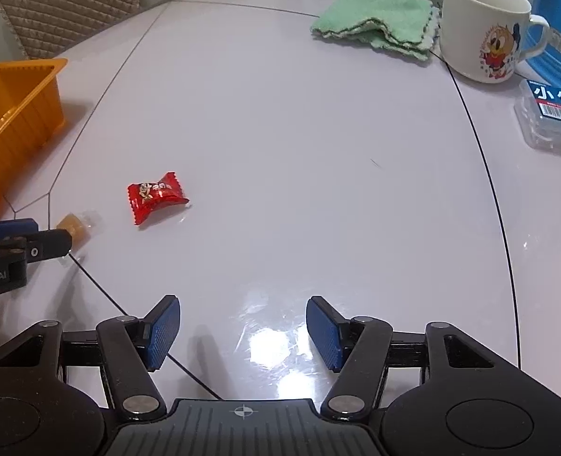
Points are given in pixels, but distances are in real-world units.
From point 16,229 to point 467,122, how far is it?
1.164 feet

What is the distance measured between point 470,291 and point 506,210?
69 millimetres

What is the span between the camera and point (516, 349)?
16.3 centimetres

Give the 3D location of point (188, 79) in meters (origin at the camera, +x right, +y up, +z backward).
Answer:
(-0.091, 0.150, -0.325)

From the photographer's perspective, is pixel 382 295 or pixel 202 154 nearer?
pixel 382 295

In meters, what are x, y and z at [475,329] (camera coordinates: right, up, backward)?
(0.114, -0.058, -0.174)

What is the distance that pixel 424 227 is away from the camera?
8.33 inches

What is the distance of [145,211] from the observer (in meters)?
0.229

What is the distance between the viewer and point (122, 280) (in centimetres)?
21.8

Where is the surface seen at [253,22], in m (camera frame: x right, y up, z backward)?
(-0.027, 0.249, -0.374)

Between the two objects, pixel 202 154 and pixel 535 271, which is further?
pixel 202 154

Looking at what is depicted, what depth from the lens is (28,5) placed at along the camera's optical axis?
0.704 m

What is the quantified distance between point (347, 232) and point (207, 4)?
41.5 centimetres

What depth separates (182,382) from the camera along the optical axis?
18.0 centimetres

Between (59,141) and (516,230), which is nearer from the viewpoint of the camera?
(516,230)

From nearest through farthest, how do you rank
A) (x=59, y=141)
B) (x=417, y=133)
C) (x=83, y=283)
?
(x=83, y=283)
(x=417, y=133)
(x=59, y=141)

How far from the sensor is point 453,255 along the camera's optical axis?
199 millimetres

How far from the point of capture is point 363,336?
0.293 ft

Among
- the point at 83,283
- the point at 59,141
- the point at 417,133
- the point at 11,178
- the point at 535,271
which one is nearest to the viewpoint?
the point at 535,271

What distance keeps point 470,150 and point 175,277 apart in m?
0.233

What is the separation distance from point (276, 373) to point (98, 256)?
150 mm

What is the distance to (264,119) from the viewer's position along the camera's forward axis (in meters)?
0.277

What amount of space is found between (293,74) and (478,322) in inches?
10.10
